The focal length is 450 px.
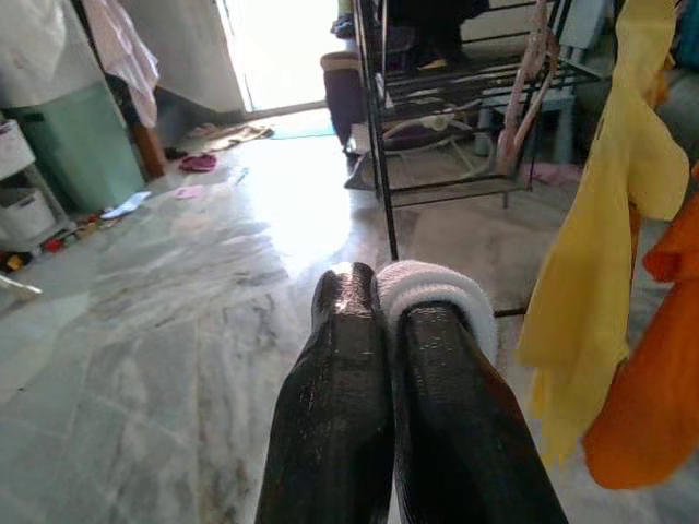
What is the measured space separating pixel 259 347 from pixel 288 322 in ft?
0.38

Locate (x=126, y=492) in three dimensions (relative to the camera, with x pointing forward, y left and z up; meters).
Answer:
(0.909, 0.466, -0.479)

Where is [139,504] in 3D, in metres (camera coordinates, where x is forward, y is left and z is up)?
(0.886, 0.428, -0.491)

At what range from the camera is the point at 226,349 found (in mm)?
1212

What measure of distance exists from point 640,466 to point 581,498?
167mm

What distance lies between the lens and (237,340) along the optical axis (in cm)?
124.0

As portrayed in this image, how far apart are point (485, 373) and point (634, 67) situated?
47.2 cm

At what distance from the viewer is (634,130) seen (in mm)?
399

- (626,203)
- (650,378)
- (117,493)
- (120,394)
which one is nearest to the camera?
(626,203)

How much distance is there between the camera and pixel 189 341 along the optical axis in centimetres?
126.2

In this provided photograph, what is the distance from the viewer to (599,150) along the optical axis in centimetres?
41.0

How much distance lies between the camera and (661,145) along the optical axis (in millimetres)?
403

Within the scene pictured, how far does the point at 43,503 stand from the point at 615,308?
1.12 metres

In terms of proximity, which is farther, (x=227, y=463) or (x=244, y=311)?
(x=244, y=311)

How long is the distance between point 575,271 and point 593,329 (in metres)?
0.06

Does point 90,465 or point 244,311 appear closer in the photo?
point 90,465

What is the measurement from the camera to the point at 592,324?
0.46 meters

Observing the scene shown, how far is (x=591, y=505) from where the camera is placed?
779 millimetres

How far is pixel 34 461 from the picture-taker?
3.282 feet

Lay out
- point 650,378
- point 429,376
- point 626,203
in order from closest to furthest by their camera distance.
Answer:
1. point 429,376
2. point 626,203
3. point 650,378

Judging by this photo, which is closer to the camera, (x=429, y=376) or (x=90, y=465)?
(x=429, y=376)

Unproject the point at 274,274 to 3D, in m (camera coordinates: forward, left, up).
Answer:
(1.475, 0.258, -0.045)

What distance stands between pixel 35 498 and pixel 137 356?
0.39m
